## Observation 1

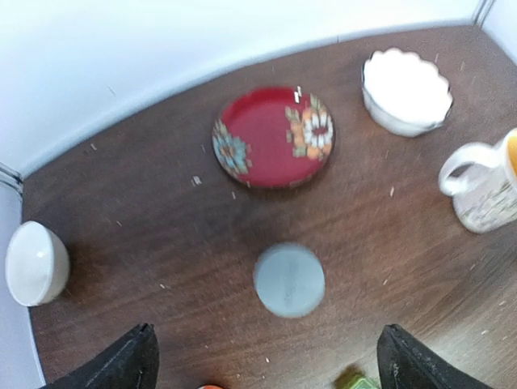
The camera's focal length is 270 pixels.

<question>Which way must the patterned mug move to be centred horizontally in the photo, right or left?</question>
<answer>left</answer>
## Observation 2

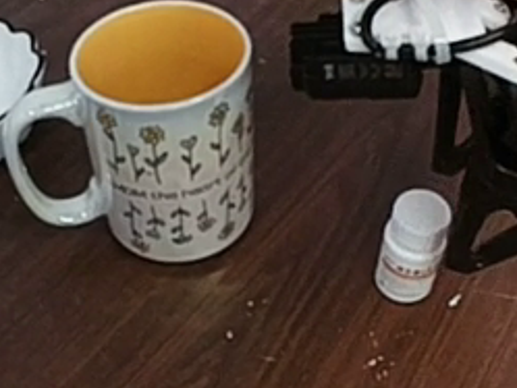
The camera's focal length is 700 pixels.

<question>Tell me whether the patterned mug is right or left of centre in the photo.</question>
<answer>left</answer>
